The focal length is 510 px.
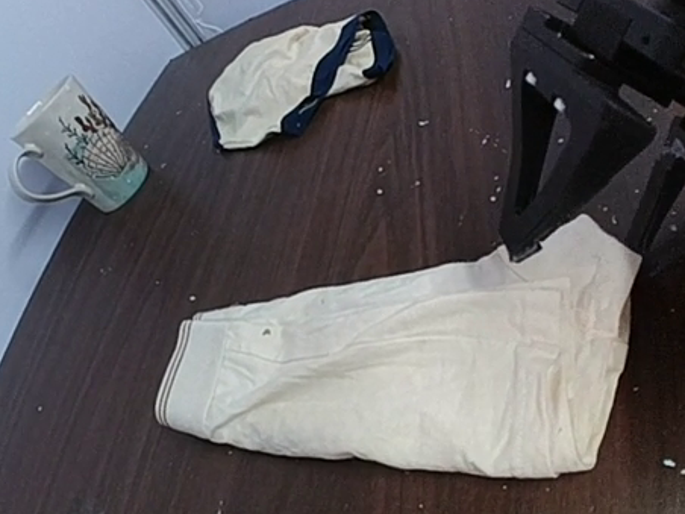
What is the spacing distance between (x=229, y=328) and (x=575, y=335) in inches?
6.94

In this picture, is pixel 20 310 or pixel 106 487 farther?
pixel 20 310

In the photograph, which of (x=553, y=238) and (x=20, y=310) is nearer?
(x=553, y=238)

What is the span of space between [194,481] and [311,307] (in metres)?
0.118

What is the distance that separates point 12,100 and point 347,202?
18.49 inches

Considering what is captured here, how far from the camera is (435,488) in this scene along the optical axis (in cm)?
19.9

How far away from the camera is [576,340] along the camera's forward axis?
0.197 m

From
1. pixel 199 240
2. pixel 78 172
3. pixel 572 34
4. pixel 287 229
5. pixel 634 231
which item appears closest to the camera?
pixel 572 34

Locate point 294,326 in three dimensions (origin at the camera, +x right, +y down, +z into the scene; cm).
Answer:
(-2.5, 3.7, 26.7)

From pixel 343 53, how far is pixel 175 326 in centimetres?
28.0

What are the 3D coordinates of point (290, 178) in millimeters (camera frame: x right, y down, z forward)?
(-40, -61, 388)

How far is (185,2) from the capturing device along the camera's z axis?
76.0cm

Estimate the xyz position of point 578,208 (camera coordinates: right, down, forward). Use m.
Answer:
(0.079, -0.017, 0.158)

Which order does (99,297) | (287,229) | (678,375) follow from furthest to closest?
(99,297)
(287,229)
(678,375)

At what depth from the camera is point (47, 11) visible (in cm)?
56.8

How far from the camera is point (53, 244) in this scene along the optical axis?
548mm

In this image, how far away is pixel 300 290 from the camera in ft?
1.015

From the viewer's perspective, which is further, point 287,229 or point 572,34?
point 287,229

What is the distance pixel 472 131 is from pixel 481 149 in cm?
2.1

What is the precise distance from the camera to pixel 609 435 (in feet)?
0.584

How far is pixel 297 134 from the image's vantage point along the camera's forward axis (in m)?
0.417

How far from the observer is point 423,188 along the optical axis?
31.3 cm

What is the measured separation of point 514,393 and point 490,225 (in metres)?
0.107
